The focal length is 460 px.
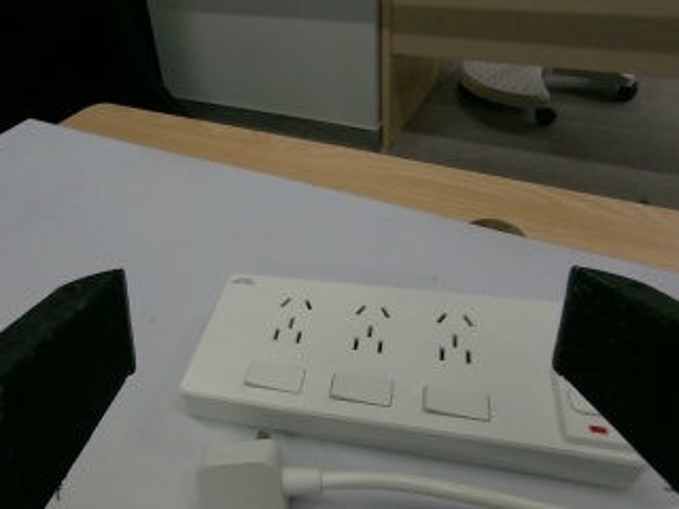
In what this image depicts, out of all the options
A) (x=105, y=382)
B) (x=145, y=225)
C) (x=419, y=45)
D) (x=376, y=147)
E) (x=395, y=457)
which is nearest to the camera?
(x=105, y=382)

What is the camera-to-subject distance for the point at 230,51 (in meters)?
1.596

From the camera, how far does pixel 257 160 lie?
475 millimetres

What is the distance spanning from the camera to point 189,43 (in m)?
1.641

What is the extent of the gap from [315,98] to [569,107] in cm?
93.5

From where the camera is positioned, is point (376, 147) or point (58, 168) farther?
point (376, 147)

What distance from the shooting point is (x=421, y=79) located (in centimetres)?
172.1

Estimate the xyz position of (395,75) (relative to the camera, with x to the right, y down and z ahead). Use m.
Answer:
(0.175, -0.566, 1.472)

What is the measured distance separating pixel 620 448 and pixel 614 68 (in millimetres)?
1279

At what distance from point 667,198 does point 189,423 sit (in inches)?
58.64

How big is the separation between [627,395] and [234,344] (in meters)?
0.199

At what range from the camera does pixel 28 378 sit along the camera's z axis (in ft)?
0.195

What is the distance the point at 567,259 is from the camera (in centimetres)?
31.6

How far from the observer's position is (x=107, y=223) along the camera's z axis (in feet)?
1.234

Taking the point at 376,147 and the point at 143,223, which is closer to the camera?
the point at 143,223

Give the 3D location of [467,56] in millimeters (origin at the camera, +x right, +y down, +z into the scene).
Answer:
(358, -559, 1325)

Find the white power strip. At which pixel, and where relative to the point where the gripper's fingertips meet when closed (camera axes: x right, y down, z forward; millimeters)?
[406, 372], offset (33, 52, 118)

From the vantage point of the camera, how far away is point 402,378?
0.751 feet
